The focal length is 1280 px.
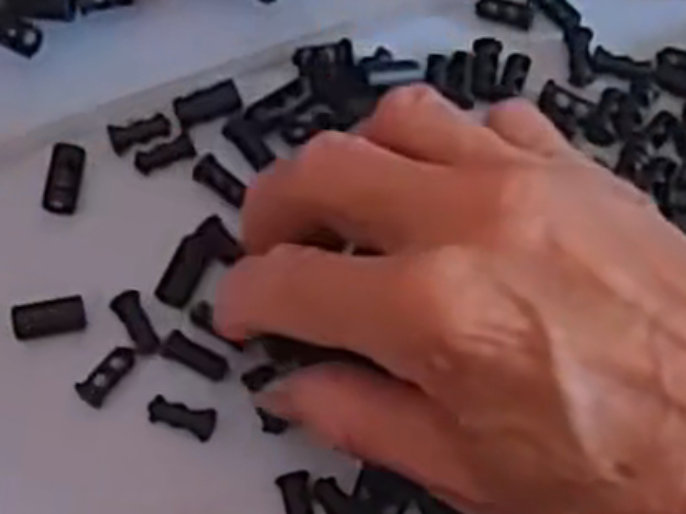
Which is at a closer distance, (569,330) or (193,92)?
(569,330)

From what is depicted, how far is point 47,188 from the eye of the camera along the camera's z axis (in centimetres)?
34.1

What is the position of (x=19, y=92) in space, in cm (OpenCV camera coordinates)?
(-8.7, -4.4, 34.7)

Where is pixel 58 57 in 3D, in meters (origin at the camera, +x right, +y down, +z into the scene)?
(-0.077, -0.054, 0.350)

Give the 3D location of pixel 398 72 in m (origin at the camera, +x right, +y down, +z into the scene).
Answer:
(0.015, -0.050, 0.351)

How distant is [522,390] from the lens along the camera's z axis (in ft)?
0.786

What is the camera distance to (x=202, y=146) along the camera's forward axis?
344mm

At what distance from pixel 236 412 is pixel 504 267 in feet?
0.323

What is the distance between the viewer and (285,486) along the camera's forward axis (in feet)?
0.999

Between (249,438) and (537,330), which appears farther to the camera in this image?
(249,438)

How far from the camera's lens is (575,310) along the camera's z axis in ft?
0.791

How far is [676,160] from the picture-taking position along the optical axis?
33.9 cm

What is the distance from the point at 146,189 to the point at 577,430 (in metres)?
0.150

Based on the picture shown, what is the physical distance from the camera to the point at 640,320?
9.54 inches

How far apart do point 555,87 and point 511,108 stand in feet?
0.175

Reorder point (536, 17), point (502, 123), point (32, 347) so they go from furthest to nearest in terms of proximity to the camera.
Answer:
1. point (536, 17)
2. point (32, 347)
3. point (502, 123)

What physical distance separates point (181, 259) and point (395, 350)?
0.317ft

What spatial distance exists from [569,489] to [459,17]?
16.2 cm

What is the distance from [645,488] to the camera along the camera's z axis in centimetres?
23.6

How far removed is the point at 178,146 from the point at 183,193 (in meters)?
0.014

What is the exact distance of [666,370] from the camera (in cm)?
23.9

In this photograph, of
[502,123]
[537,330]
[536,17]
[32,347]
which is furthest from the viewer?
[536,17]

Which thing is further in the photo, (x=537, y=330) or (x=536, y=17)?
(x=536, y=17)
